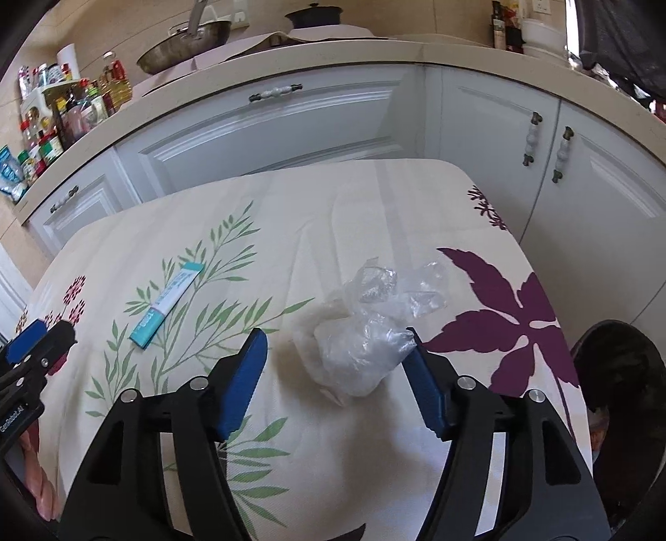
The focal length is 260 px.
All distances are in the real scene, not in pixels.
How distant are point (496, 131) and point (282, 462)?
652 millimetres

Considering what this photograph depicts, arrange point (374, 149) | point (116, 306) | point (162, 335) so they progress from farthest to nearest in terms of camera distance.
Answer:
point (374, 149)
point (116, 306)
point (162, 335)

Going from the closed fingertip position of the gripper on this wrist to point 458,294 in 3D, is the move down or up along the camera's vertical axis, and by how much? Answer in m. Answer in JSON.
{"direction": "up", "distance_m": 0.020}

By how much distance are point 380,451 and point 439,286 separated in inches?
4.21

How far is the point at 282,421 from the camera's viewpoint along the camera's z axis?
113 mm

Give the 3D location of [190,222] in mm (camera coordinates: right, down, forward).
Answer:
(-162, -52, 256)

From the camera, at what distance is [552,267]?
419mm

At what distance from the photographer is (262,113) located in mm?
487

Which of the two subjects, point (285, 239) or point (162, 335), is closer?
point (162, 335)

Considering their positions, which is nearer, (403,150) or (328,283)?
(328,283)

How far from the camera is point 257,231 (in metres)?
0.22

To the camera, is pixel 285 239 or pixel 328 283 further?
pixel 285 239

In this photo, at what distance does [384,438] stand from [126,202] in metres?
0.69

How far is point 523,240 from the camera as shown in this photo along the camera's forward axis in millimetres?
485

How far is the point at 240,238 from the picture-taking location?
0.22 meters

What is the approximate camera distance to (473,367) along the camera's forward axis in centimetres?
11.8

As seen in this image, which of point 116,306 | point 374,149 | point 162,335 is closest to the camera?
point 162,335

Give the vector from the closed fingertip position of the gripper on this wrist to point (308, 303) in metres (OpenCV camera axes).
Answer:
(-0.018, -0.014, 0.034)

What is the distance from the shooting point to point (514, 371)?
110mm

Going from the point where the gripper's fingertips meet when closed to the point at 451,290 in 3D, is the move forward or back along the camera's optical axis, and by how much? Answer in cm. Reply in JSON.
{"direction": "forward", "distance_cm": 2.6}

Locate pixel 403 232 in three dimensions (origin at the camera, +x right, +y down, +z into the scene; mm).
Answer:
(55, -29, 199)

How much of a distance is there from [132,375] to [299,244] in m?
0.17

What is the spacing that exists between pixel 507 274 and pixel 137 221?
44.6 cm

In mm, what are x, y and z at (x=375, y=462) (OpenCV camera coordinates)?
(19, 91, 94)

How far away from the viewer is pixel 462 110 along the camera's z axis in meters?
0.49

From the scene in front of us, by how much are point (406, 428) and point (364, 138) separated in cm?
67.9

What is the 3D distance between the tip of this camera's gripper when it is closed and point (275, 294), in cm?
6.2
